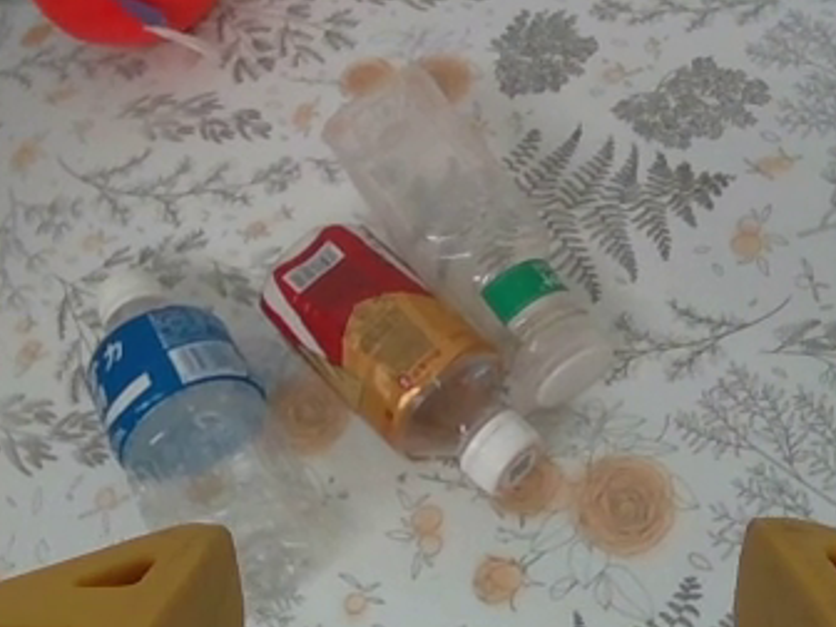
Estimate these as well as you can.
1. Placing cropped thumbnails of the green-capped bottle seen at 444,192 and the blue-labelled bottle seen at 185,391 side by side in their original left-to-right order, which would be at the left end, the blue-labelled bottle seen at 185,391 or the green-capped bottle seen at 444,192?
the blue-labelled bottle
2. Sweeping your eyes across from the right edge, would the blue-labelled bottle seen at 185,391 be seen after or before the midpoint?
after
